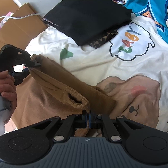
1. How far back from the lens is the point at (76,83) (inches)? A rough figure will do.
The distance from the camera to the point at (76,83) is 9 in.
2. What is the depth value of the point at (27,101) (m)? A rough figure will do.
The point at (27,101) has a depth from the camera of 0.28 m.
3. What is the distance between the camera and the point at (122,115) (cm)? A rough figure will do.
Relative to the camera, the point at (122,115) sits at a depth of 20 cm.
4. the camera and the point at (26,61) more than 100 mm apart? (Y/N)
Y
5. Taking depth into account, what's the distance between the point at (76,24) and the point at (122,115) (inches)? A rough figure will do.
As the crow flies, the point at (76,24) to the point at (122,115) is 11 in.
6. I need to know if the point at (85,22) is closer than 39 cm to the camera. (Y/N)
Y
